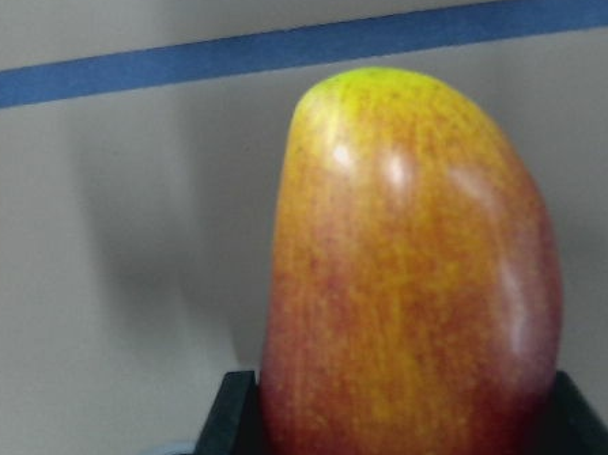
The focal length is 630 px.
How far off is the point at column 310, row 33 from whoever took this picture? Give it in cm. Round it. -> 16 cm
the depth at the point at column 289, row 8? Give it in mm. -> 162 mm
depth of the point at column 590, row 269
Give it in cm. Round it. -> 17 cm
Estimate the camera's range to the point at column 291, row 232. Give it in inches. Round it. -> 5 in
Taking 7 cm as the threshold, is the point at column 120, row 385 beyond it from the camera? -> yes
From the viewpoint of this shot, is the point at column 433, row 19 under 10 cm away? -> no
